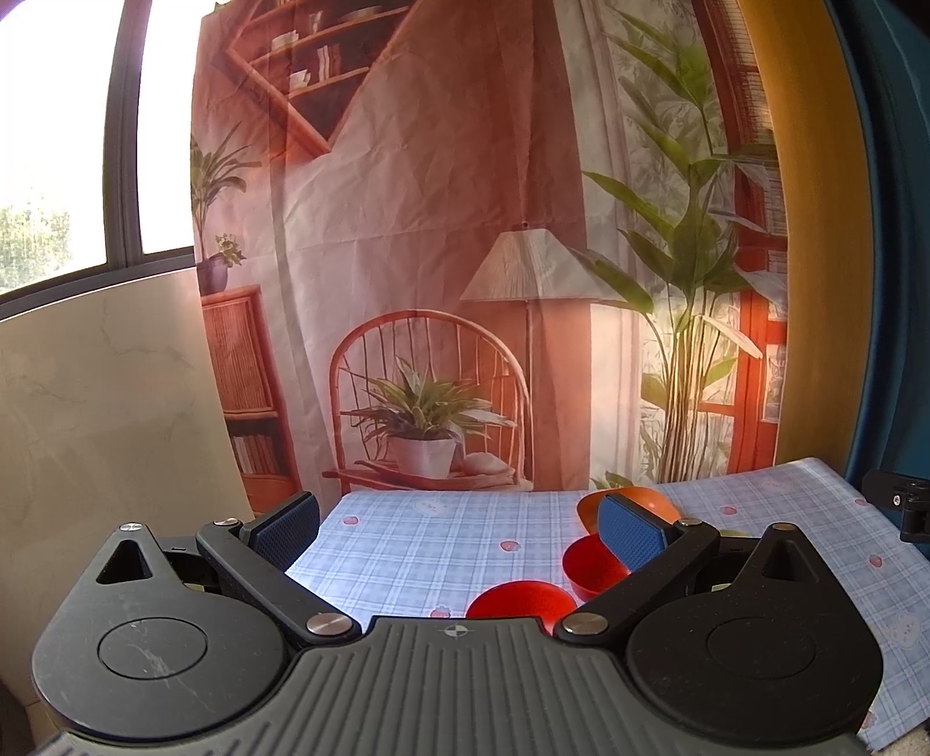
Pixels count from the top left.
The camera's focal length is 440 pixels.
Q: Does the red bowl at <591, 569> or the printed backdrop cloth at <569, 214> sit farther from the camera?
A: The printed backdrop cloth
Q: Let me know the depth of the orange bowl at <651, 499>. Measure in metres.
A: 0.613 m
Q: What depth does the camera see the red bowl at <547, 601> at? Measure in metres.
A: 0.434 m
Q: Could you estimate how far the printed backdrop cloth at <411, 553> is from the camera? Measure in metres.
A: 0.600 m
